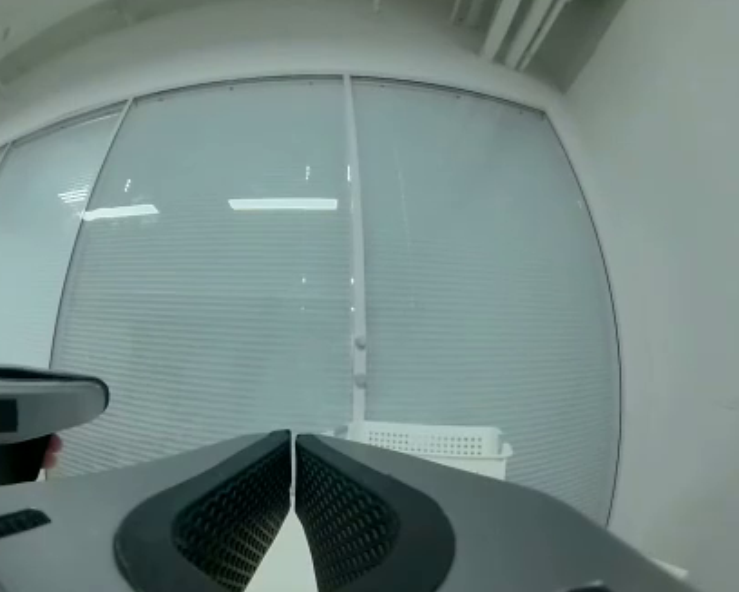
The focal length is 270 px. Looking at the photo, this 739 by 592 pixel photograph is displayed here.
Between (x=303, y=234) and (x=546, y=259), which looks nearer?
(x=303, y=234)

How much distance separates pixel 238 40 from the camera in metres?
1.033

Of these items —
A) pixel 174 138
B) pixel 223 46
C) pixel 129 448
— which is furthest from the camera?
pixel 223 46

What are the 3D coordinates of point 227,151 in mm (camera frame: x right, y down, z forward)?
(-502, -551, 848)

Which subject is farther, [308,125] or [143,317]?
[308,125]

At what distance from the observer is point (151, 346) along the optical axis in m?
0.629

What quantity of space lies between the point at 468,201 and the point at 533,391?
0.668m

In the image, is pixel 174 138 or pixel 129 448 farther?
pixel 174 138

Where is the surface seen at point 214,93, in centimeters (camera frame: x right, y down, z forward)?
(-63.7, -93.0, 92.1)

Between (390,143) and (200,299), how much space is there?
2.912 feet

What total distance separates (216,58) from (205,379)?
1.516m

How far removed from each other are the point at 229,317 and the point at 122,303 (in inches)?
14.91

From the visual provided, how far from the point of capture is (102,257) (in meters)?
0.645

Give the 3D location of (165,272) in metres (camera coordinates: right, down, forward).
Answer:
(-0.625, -0.075, 0.692)

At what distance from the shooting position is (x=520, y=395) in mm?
826

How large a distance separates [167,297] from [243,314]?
255mm

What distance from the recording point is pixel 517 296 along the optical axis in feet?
2.994

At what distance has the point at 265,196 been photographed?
32.66 inches

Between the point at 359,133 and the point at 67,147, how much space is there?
55.62 inches

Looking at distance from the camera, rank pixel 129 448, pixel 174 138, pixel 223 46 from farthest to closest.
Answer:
1. pixel 223 46
2. pixel 174 138
3. pixel 129 448

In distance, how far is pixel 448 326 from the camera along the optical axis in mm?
838

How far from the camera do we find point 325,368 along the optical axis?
0.733 m

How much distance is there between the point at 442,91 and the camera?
115.6 centimetres
